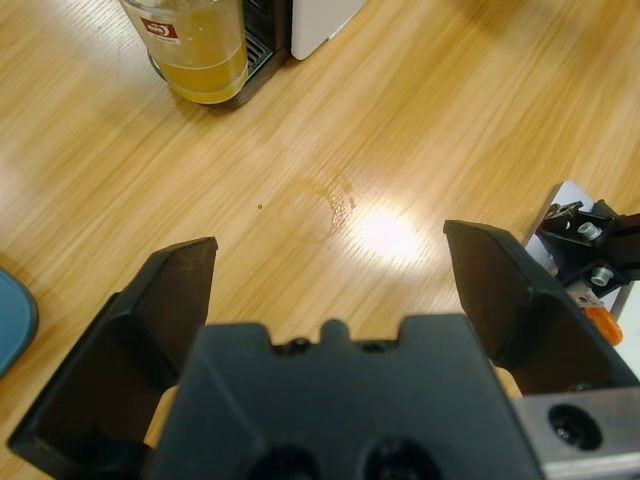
Prompt: How far would I have to move to get from the surface at (583,69) to the coffee located at (205,74) in a straight line in inches? Round it. Number only.
Response: 16

Prompt: Estimate how far the surface at (266,206) lies from the surface at (15,377) in the physical scene. Give it in inches. Round it. Number only.
Response: 9

Prompt: Depth of the coffee located at (205,74) from the viewer in inches? Round it. Number only.
Response: 8

